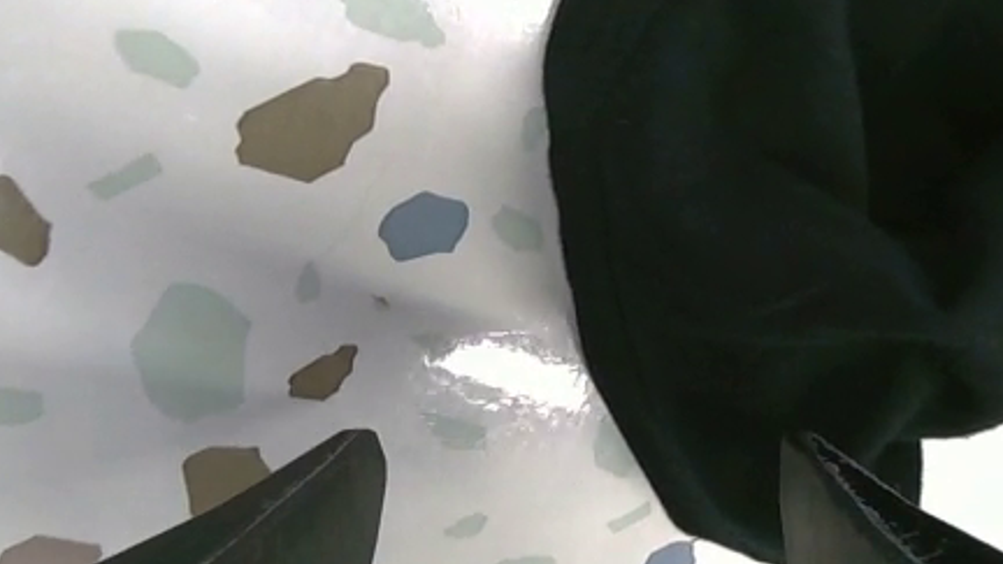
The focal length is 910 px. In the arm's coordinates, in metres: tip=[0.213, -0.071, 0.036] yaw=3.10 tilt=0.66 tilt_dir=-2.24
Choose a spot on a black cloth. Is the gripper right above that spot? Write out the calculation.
Black cloth: pixel (950, 54)
Where the gripper would land: (514, 376)
Gap right in the image ≈ 0.096 m
Gap up in the image ≈ 0.059 m
Image right, in the arm's axes = (cos(yaw), sin(yaw)) = (cos(3.10), sin(3.10)) = (-0.999, 0.042)
Image up, in the arm's axes = (-sin(yaw), cos(yaw)) = (-0.042, -0.999)
Move = gap right × image right + gap up × image up = 0.096 × (-0.999, 0.042) + 0.059 × (-0.042, -0.999) = (-0.098, -0.055) m
Goal = tip + move = (0.213, -0.071) + (-0.098, -0.055) = (0.115, -0.126) m
Distance to move = √((-0.098)² + (-0.055)²) = 0.112 m
Lined up (within 0.02 m)? 0.112 ≥ 0.02, so no
